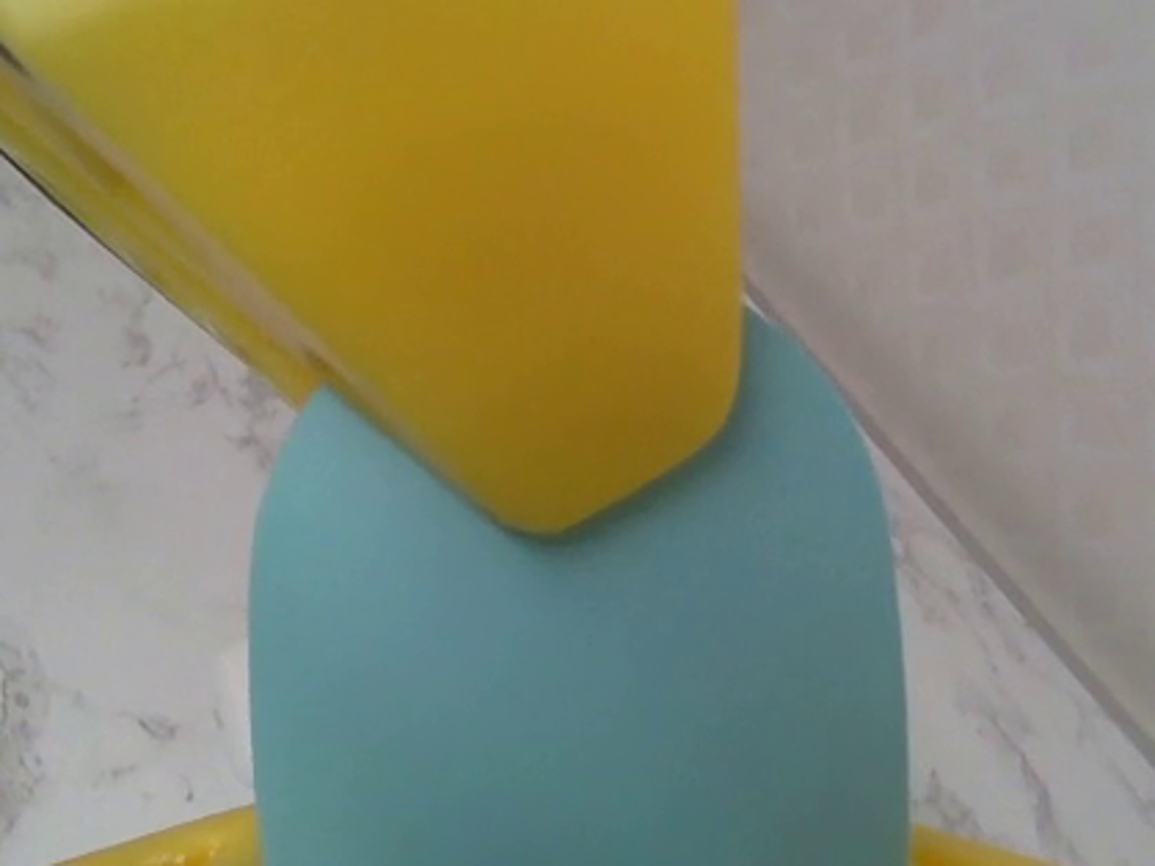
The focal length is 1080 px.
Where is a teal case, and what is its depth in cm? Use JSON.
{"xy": [583, 779], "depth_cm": 6.6}
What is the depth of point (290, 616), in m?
0.065
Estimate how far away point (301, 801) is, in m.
0.066
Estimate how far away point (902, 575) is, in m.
0.564
